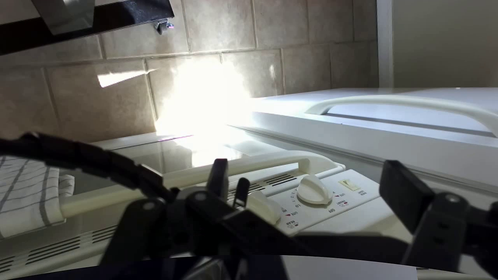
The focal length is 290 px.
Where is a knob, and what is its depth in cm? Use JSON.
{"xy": [313, 193], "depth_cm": 39.6}
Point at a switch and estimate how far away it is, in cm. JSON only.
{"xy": [346, 183], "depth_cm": 45.1}
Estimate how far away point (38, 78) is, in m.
0.89
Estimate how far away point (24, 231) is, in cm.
29.1
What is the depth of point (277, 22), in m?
1.34
